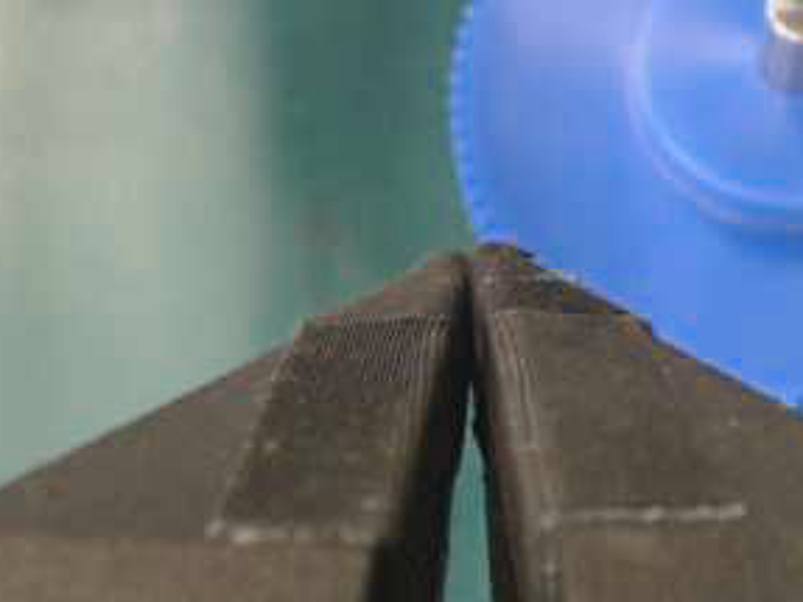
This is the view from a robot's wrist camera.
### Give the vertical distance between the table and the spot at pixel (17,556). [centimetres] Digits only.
26.8

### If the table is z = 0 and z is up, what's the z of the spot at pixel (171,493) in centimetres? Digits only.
26.1

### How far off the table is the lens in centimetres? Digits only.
33.7

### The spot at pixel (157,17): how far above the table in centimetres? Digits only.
0.0

